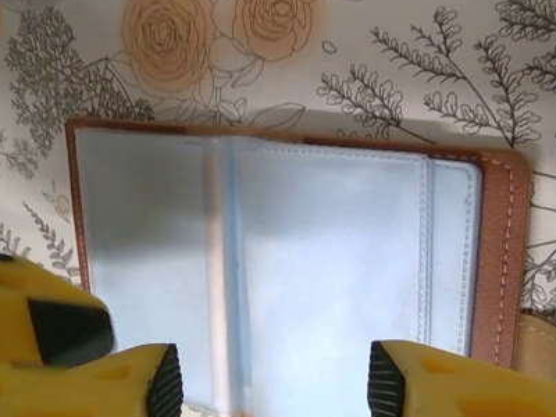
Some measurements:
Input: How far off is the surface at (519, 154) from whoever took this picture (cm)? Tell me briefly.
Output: The depth of the surface at (519, 154) is 13cm.
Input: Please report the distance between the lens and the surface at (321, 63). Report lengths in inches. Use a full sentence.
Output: Along the camera's viewing axis, the surface at (321, 63) is 6in out.
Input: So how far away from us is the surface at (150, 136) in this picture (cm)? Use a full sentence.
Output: Along the camera's viewing axis, the surface at (150, 136) is 19cm out.
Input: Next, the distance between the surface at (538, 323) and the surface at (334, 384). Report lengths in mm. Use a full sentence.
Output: Measured in 3D, the distance from the surface at (538, 323) to the surface at (334, 384) is 63mm.
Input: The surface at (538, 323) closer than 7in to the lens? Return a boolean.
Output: True
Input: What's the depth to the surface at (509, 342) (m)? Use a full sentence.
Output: In camera coordinates, the surface at (509, 342) has a depth of 0.14m.
